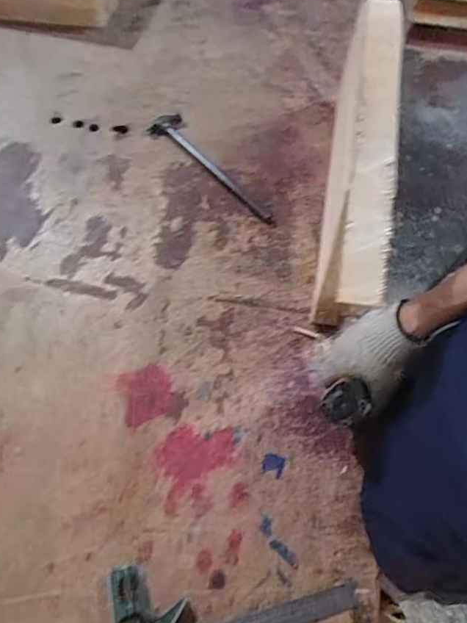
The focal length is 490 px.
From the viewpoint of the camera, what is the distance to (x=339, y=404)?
0.535m

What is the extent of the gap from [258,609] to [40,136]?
0.813 meters

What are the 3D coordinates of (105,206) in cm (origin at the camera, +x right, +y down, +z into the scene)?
(-21.2, -17.5, 82.1)

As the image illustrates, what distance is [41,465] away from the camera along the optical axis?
0.633 m

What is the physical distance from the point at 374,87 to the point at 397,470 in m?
0.402

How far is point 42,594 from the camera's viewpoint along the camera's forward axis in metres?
0.567

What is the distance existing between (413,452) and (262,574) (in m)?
0.235

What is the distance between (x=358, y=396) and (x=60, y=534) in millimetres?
390

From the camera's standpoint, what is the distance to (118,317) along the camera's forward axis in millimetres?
730

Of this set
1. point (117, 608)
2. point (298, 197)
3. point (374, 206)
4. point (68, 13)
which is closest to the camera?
point (374, 206)

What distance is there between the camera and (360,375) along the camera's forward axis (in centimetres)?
53.5

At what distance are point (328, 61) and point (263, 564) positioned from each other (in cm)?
90.0

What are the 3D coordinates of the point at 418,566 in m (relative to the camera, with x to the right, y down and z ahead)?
(0.180, 0.247, 0.477)

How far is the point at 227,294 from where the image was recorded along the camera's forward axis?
0.740 metres

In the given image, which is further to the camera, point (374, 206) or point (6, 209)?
point (6, 209)

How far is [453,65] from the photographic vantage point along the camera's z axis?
1.689 metres

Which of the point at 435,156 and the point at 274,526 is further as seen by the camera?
the point at 435,156

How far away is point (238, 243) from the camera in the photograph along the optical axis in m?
0.776

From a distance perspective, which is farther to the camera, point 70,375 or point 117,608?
point 70,375

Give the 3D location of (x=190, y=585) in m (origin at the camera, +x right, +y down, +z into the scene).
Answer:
(-0.049, 0.314, 0.569)

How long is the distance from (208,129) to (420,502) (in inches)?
26.54

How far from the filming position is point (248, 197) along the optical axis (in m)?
0.819

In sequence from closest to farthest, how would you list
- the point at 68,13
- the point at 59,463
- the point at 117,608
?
1. the point at 117,608
2. the point at 59,463
3. the point at 68,13
